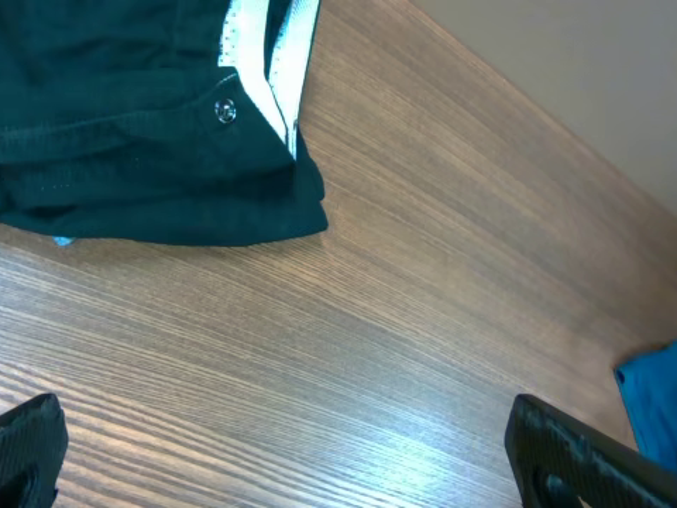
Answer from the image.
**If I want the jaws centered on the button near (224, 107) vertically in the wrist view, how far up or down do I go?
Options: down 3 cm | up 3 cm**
up 3 cm

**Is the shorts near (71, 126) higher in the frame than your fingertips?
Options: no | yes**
yes

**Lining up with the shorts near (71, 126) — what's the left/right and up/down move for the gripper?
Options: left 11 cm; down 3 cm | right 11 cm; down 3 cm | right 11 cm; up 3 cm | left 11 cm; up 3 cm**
left 11 cm; up 3 cm

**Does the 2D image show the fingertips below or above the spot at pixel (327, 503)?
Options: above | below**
above

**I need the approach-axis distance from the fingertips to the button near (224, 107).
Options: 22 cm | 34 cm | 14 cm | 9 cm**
22 cm

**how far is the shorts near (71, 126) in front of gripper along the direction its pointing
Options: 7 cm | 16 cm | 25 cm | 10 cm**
16 cm

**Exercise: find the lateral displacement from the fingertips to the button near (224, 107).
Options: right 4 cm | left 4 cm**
left 4 cm

